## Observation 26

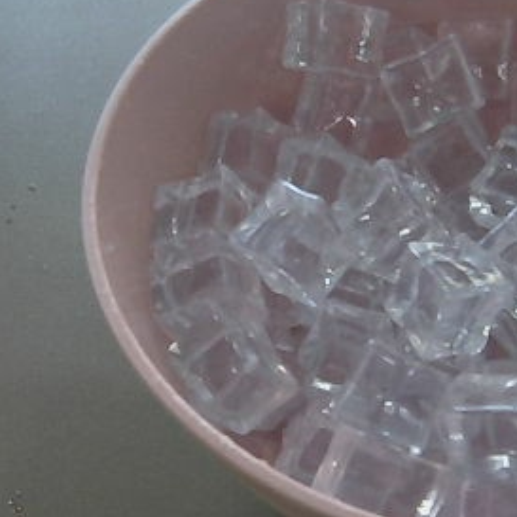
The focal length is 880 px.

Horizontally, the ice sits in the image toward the right.
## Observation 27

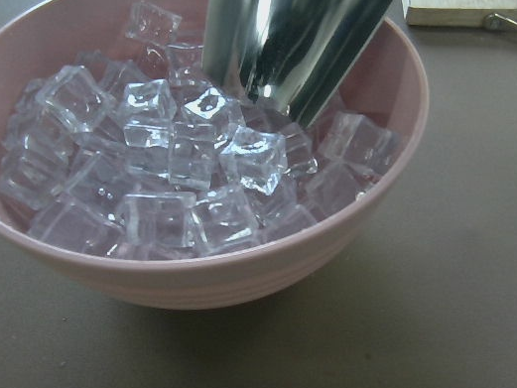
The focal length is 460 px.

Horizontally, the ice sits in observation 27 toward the left.
